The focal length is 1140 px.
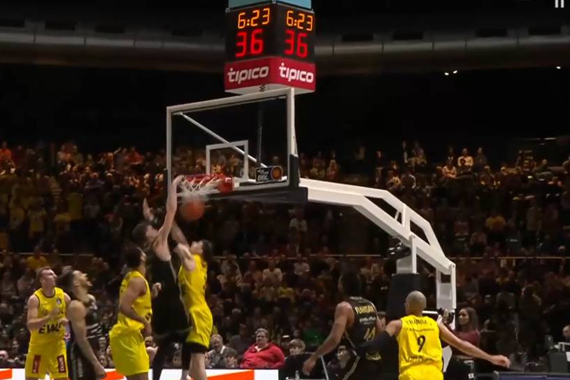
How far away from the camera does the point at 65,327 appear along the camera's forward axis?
14654 millimetres

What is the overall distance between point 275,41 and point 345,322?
488cm

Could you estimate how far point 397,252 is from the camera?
15.4 meters

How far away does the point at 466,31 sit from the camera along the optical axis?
85.0 feet

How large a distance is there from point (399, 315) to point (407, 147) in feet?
48.5

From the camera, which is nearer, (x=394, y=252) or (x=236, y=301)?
(x=394, y=252)

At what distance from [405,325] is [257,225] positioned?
1491 cm

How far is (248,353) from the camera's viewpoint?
1872 cm

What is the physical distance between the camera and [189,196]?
14.9m

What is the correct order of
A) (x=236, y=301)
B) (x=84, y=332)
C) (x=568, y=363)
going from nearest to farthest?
(x=84, y=332), (x=568, y=363), (x=236, y=301)

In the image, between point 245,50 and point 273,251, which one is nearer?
point 245,50

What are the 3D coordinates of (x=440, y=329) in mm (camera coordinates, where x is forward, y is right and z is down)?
(12334, 1674, 1508)

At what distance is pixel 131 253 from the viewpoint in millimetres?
12278

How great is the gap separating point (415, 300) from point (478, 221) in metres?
14.0

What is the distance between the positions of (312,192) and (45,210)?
45.0 feet

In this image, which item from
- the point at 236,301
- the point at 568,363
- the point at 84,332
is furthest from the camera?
the point at 236,301

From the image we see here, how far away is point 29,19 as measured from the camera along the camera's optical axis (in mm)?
26198

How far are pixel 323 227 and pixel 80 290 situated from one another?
14019 millimetres

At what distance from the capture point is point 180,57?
87.2 feet

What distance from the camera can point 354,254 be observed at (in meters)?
26.1

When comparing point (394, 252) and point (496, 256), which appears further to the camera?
point (496, 256)

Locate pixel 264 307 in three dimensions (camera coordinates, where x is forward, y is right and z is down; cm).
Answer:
(2367, -42, 244)

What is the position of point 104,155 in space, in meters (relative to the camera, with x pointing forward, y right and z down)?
(28.74, -4.54, -0.88)
